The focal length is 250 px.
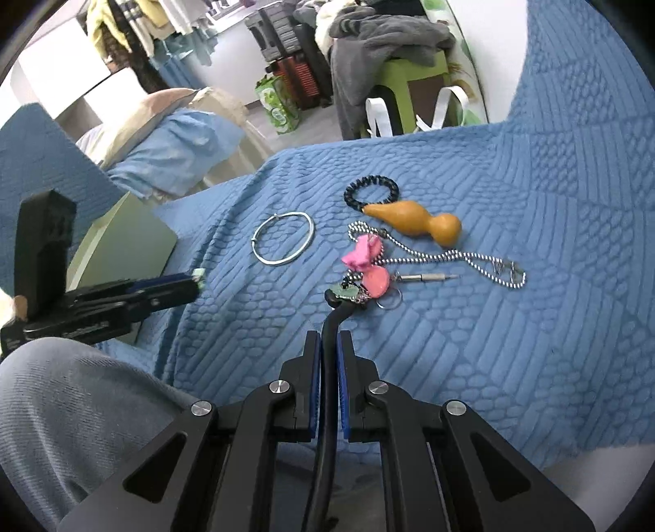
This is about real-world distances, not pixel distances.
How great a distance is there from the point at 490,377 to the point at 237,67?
257.8cm

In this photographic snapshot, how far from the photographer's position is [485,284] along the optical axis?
0.163 metres

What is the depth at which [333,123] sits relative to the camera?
122.3 cm

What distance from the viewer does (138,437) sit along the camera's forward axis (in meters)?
0.126

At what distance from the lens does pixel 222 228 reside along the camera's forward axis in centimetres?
27.3

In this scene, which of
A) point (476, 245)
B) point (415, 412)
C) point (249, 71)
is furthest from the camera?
point (249, 71)

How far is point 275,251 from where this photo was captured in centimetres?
24.1

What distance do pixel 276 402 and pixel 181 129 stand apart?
2.537 feet

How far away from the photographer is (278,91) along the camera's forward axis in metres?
1.147

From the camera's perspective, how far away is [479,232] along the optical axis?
0.186 metres

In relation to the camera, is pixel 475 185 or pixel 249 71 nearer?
pixel 475 185

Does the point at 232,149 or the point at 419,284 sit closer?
the point at 419,284

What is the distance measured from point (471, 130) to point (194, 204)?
0.436 metres

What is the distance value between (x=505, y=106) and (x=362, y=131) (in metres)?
0.479

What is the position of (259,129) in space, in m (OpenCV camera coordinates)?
(-0.458, -1.003, 1.518)

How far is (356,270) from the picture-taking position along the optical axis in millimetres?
200

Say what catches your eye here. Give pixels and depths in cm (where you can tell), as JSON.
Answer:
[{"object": "bead chain", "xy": [450, 258]}, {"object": "green charm", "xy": [346, 291], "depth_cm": 18.0}, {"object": "black headband", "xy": [334, 323], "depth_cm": 12.5}, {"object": "pink hair clip", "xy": [369, 266], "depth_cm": 19.2}, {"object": "small metal pin", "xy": [426, 277], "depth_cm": 18.0}, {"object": "grey trouser leg", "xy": [82, 409]}]

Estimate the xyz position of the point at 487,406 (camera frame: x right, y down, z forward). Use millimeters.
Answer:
(104, 86, 120)
